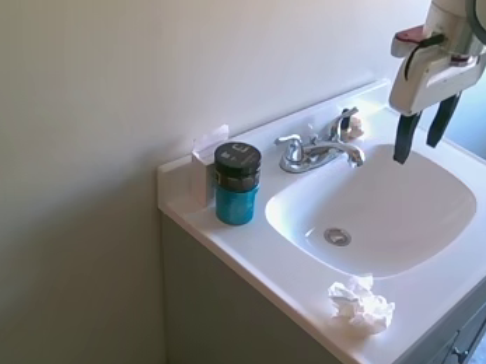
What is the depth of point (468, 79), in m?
0.800
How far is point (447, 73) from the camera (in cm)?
74.6
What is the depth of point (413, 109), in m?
0.727
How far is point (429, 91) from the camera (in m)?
0.731
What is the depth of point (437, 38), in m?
0.704
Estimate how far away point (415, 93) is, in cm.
70.4
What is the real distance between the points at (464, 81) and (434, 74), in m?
0.096
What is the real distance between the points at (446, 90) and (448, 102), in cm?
6.4
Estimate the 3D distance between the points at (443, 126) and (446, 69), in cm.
12.7
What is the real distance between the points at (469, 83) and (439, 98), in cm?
8.3
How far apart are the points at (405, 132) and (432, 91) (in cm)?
7.0
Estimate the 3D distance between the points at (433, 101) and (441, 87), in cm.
2.1
